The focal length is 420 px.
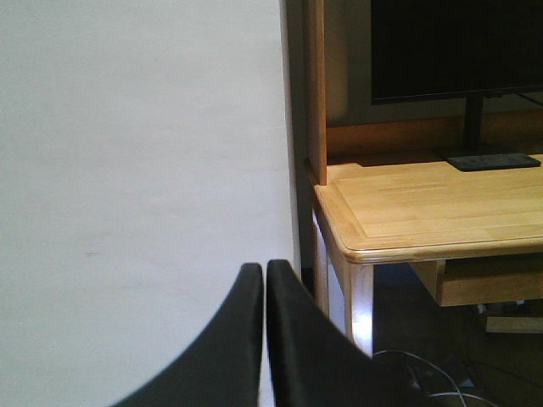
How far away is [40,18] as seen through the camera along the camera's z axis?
2.528 feet

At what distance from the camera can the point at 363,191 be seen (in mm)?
842

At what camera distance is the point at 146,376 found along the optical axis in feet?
3.44

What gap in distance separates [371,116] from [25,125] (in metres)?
0.84

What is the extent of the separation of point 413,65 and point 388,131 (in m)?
0.22

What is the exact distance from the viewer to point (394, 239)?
2.091ft

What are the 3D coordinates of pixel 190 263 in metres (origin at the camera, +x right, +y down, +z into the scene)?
(-0.163, 0.174, 0.945)

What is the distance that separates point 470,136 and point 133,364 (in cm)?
98.7

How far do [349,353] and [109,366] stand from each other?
43.89 inches

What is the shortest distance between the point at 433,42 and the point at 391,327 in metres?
1.05

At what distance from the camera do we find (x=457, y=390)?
1.26m

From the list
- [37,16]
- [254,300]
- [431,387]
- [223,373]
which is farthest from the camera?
[431,387]

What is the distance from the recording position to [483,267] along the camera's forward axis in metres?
0.65

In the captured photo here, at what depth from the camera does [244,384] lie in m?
0.06

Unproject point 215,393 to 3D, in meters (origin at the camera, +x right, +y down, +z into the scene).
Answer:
(-0.007, 0.030, 0.060)

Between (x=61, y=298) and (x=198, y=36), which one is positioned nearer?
(x=198, y=36)

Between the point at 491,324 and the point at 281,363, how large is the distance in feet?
5.45

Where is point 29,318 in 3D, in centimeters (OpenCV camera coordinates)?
(-54.3, 30.8, 98.5)

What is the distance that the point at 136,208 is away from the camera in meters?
0.90

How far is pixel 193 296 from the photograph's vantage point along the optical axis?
97.4cm

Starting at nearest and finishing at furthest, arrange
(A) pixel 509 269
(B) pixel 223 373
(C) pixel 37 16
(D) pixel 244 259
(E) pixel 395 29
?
(B) pixel 223 373 < (A) pixel 509 269 < (C) pixel 37 16 < (E) pixel 395 29 < (D) pixel 244 259

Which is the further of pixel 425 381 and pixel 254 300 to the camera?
pixel 425 381

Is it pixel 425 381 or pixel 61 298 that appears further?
pixel 425 381
